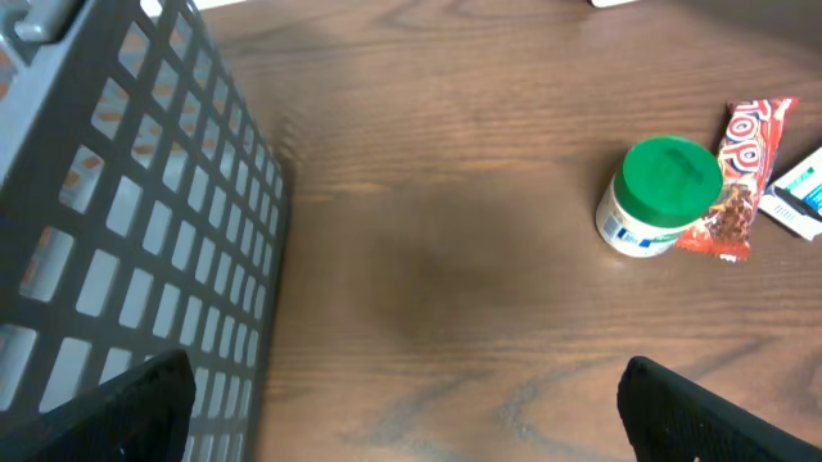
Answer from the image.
Is the jar leftward or rightward of the gripper? Tell me briefly. From what I can see, right.
